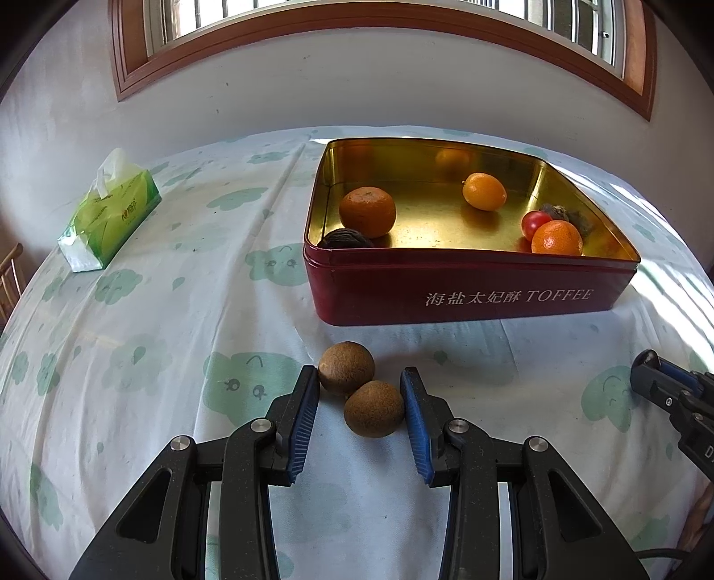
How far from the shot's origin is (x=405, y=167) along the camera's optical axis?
0.810 ft

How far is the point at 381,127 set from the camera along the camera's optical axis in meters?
0.41

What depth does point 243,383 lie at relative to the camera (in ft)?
0.42

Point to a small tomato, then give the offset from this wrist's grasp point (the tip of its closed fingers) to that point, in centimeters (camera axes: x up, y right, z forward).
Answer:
(534,223), offset (9.7, 14.1, 4.8)

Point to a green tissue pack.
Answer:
[110,214]

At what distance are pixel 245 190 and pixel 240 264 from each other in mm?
134

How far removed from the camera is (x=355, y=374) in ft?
0.36

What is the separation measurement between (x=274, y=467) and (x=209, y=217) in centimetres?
25.0

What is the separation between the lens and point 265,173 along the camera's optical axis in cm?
29.6

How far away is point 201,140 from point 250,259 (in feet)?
1.99

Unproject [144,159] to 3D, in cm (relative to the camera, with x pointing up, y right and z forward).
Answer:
(42.0, -63.0, 54.2)

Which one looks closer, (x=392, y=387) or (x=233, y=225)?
(x=392, y=387)

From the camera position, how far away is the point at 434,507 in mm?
87

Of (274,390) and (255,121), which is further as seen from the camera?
(255,121)

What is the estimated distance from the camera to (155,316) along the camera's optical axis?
156 mm

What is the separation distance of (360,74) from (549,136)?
1.573ft

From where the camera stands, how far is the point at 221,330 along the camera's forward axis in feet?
0.48

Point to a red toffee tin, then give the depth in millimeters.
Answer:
[468, 285], 127 millimeters

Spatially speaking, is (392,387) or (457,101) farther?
(457,101)

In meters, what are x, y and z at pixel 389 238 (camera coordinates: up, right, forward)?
(0.047, 0.023, 0.199)
